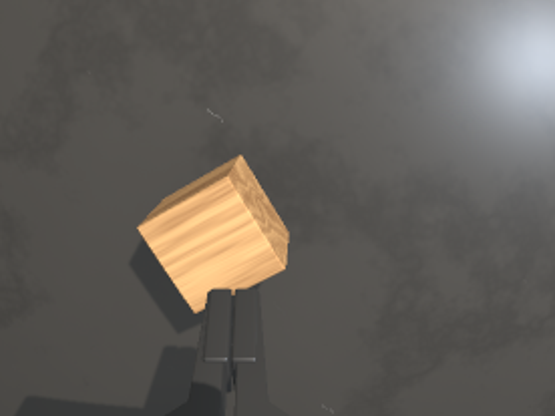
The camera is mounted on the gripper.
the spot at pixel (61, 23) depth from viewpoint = 8 inches.
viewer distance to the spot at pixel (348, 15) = 8 inches.
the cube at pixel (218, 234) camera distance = 7 inches.
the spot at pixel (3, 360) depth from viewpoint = 10 inches.
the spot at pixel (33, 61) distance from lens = 8 inches.
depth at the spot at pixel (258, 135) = 9 inches.
